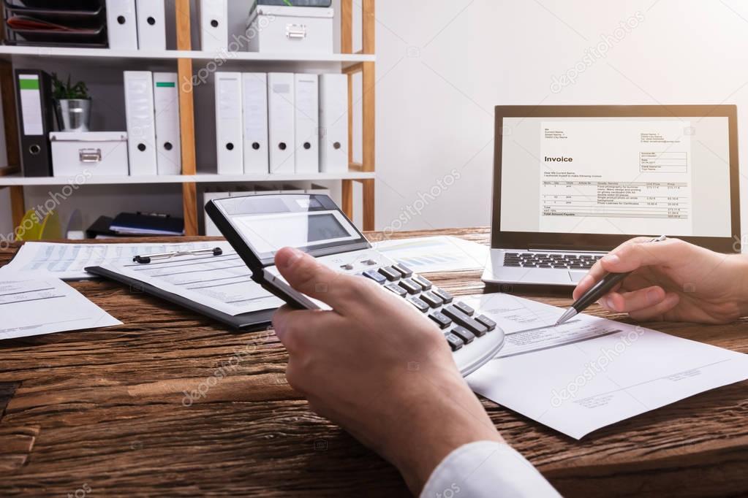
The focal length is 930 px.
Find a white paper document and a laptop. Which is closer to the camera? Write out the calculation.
White paper document: at (204, 280), depth ≈ 106.4 cm
Laptop: at (606, 186), depth ≈ 122.8 cm
Comparison: 106.4 < 122.8
Closer to the camera: white paper document
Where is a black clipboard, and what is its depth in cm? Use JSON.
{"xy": [196, 307], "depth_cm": 96.5}
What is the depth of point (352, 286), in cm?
72.8
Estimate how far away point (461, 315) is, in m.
0.839
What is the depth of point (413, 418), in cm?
68.2
